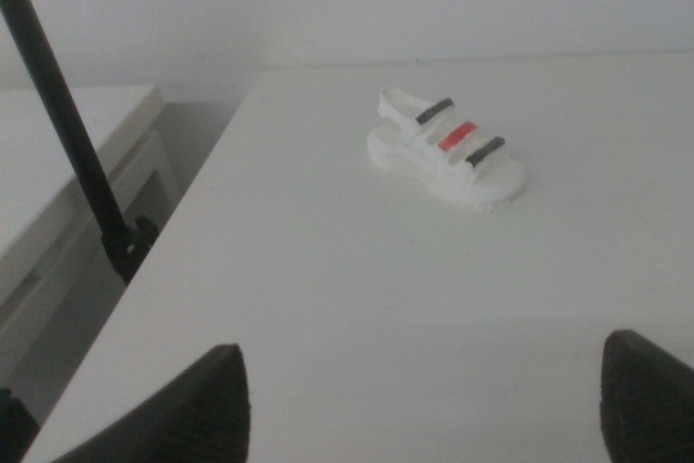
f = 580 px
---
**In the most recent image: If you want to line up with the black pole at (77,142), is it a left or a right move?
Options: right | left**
left

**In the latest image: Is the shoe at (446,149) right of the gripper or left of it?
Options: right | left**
right

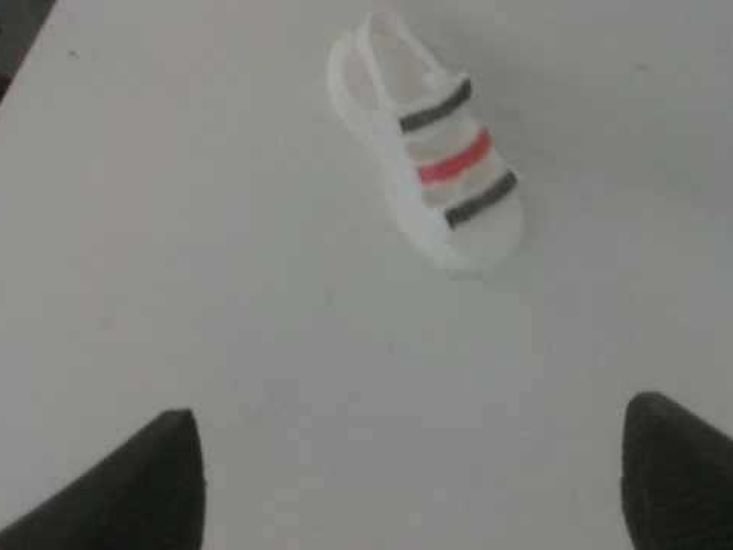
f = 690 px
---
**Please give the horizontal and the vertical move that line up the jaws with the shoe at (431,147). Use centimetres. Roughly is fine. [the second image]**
Right by 1 centimeter and up by 1 centimeter

